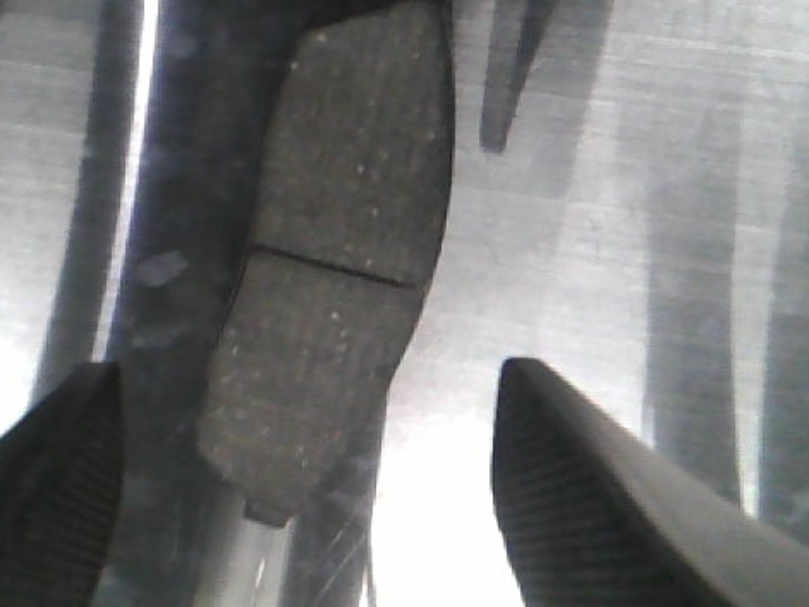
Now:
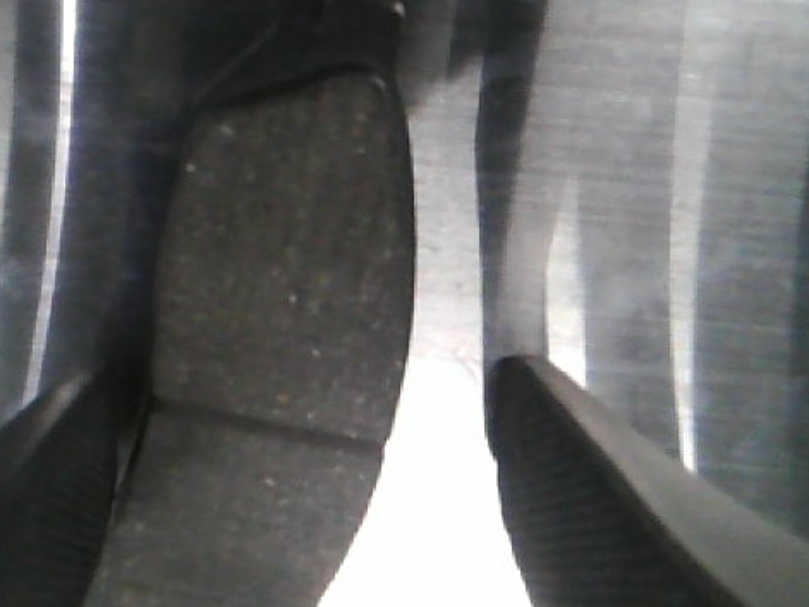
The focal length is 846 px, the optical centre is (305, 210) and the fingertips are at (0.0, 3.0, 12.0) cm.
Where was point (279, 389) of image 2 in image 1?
[346, 240]
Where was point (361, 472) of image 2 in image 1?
[404, 310]
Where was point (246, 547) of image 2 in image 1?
[314, 371]
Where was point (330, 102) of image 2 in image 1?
[396, 19]
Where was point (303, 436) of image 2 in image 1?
[362, 279]
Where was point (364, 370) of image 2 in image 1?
[411, 227]
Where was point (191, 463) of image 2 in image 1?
[277, 299]
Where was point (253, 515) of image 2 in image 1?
[321, 343]
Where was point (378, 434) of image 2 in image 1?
[418, 278]
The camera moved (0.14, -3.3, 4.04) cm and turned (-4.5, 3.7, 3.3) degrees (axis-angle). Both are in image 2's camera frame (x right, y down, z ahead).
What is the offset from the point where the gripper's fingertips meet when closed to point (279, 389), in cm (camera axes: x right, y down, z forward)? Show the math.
Match in image 1: (346, 240)
Lens distortion: small
With the camera's turn undone = (346, 240) rotated by (4.5, -3.7, -3.3) degrees = (291, 173)
Shift in y = 173 − 389 = -216 px
Pixels from centre = 173 − 210 = -37 px
Depth = (focal length × move down − pixels from centre × move ahead) ÷ shift = (846 × (-3.3) − (-37) × 4.04) ÷ (-216) = (-2791.8 − (-149.48)) ÷ (-216) = -2642.32 ÷ (-216) = 12.2 cm
Right of the camera = (x − centre x) × depth ÷ focal length = (279 − 305) × 12.2 ÷ 846 = -0.4 cm
Down from the camera = (y − centre y) × depth ÷ focal length = (389 − 210) × 12.2 ÷ 846 = 2.6 cm
From the fingertips = (right, down, depth) − fingertips = (-0.4, 2.6, 12.2) − (0.0, 3.0, 12.0) = (-0.4, -0.4, 0.2) cm
Between the fingers? yes
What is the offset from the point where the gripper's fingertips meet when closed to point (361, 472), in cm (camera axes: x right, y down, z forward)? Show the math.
Match in image 1: (404, 310)
Lens distortion: small
With the camera's turn undone = (404, 310) rotated by (4.5, -3.7, -3.3) degrees = (352, 239)
Shift in y = 239 − 472 = -233 px
Pixels from centre = 239 − 210 = 29 px
Depth = (focal length × move down − pixels from centre × move ahead) ÷ shift = (846 × (-3.3) − 29 × 4.04) ÷ (-233) = (-2791.8 − 117.16) ÷ (-233) = -2908.96 ÷ (-233) = 12.5 cm
Right of the camera = (x − centre x) × depth ÷ focal length = (361 − 305) × 12.5 ÷ 846 = 0.8 cm
Down from the camera = (y − centre y) × depth ÷ focal length = (472 − 210) × 12.5 ÷ 846 = 3.9 cm
From the fingertips = (right, down, depth) − fingertips = (0.8, 3.9, 12.5) − (0.0, 3.0, 12.0) = (0.8, 0.9, 0.5) cm
Between the fingers? yes
